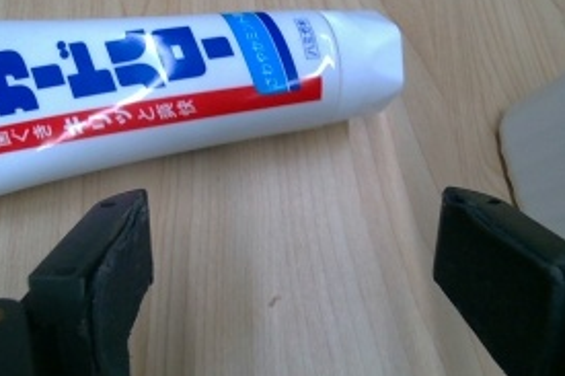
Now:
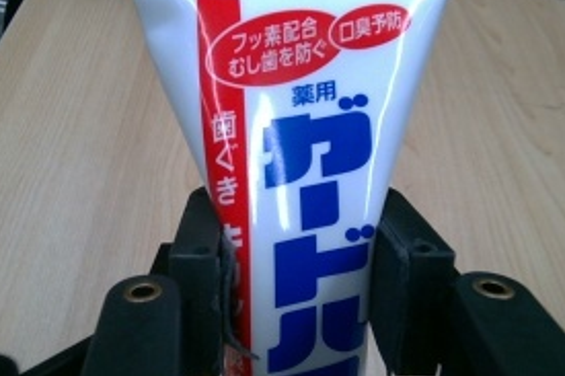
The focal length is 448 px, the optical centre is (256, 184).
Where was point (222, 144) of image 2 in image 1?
moved
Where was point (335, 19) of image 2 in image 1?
moved
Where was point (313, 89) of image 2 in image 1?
moved
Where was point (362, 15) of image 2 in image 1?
moved
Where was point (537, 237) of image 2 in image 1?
[517, 4]
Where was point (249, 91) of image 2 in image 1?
moved
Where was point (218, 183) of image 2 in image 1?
moved
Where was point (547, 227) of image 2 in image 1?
out of view
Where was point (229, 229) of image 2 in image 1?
moved
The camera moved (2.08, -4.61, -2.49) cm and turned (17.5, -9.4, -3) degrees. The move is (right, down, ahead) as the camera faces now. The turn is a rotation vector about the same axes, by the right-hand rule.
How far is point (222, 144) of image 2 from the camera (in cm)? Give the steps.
In image 1: it moved, so can't triangulate
Estimated depth: about 7.5 cm
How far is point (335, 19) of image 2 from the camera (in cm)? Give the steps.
In image 1: it moved, so can't triangulate
Estimated depth: about 6.9 cm
